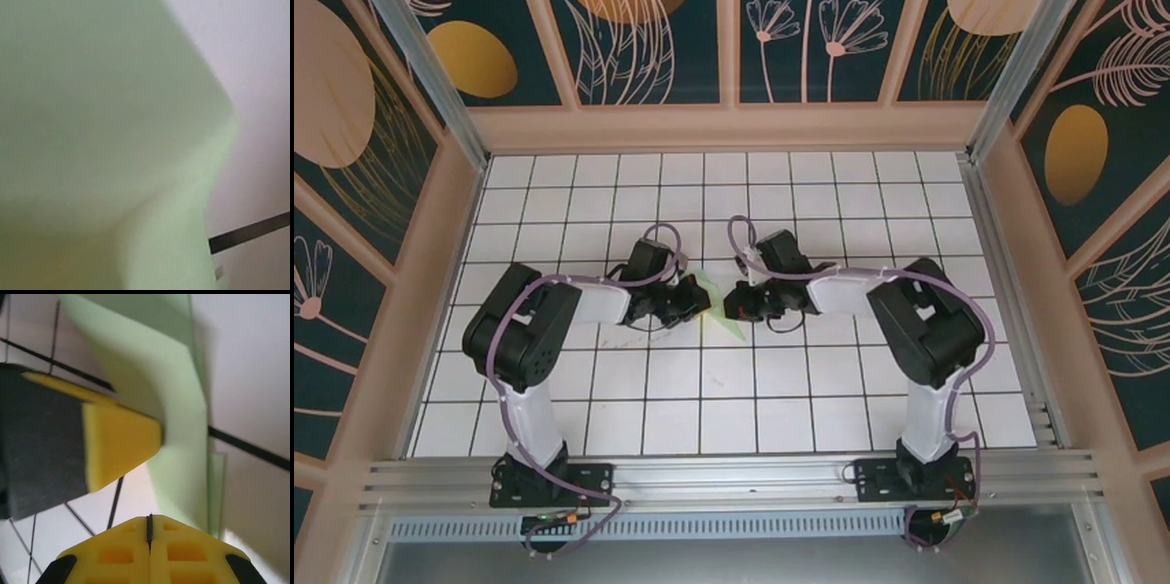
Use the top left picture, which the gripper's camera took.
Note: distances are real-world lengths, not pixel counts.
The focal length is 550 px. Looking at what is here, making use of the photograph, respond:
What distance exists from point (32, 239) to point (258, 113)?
0.06 metres

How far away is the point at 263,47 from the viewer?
113 mm

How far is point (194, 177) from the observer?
10.4 centimetres

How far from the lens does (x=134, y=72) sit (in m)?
0.09

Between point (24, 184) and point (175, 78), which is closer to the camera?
point (24, 184)

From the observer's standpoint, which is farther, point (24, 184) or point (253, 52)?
point (253, 52)

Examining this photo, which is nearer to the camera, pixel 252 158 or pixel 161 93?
pixel 161 93

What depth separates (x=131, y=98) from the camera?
0.09m

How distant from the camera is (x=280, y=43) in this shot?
118 millimetres

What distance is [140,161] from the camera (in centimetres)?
9.0

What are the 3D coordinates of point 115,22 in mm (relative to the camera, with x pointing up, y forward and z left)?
(18, 80, 4)

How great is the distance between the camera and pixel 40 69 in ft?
0.23

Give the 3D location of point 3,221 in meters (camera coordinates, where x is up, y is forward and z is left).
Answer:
(-0.010, 0.071, 0.019)

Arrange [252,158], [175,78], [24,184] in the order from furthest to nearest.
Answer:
[252,158], [175,78], [24,184]

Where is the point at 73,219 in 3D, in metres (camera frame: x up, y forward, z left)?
(-0.011, 0.081, 0.011)

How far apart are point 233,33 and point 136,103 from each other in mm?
28

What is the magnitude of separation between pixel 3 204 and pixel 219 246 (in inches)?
2.33

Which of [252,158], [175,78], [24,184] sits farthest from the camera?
[252,158]

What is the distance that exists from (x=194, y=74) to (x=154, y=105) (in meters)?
0.01

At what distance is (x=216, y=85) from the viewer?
0.10 metres

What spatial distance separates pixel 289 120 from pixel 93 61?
0.07 metres

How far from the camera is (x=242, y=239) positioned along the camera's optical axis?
0.405 feet
